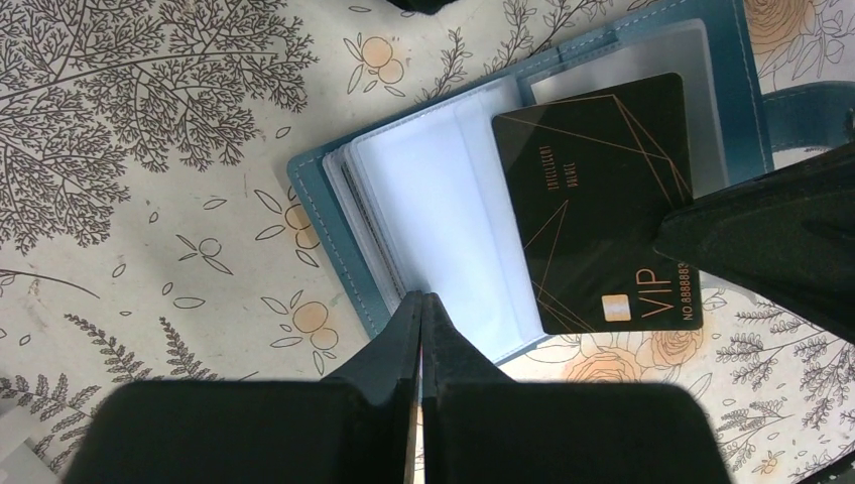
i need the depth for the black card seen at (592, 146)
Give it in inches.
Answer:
Around 5.2 in.
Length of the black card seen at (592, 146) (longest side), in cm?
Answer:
Probably 8.1 cm.
